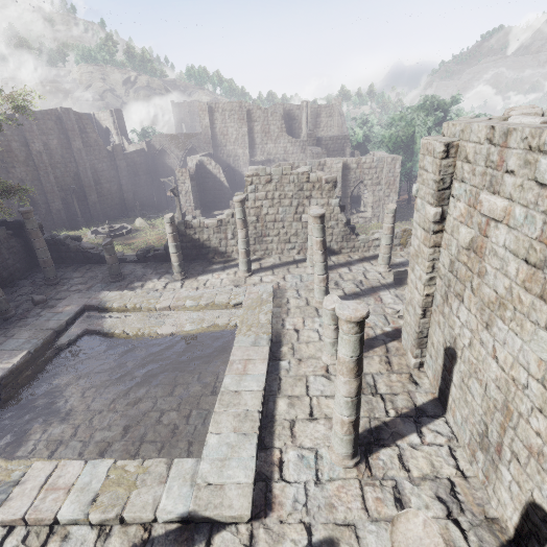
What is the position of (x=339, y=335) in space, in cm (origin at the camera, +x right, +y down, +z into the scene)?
(127, 119, 632)

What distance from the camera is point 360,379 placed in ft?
21.5

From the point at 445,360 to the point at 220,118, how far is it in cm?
4530

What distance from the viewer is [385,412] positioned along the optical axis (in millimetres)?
8764

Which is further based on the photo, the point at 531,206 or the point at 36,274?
the point at 36,274

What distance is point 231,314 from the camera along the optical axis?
14.3 metres

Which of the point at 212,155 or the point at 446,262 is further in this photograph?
the point at 212,155

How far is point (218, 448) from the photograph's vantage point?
765cm

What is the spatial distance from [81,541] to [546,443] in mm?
8435

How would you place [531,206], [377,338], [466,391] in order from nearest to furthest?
[531,206], [466,391], [377,338]

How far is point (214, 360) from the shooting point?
11474 mm

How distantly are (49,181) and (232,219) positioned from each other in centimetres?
2865

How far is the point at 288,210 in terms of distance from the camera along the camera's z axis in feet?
60.6

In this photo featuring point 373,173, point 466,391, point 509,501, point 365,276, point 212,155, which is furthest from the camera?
point 212,155

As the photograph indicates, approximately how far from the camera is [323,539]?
6.09 m

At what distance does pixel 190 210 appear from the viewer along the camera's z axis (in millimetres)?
35084

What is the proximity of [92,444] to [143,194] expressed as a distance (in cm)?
4347

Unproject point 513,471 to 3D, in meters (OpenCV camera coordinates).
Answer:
(4.37, 3.61, 5.90)

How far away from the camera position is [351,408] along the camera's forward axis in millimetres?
6779

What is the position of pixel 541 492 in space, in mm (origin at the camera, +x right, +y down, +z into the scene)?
(4339, 3543, 5219)

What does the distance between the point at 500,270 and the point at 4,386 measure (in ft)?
45.7

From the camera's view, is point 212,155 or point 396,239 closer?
point 396,239

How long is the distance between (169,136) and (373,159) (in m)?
29.8
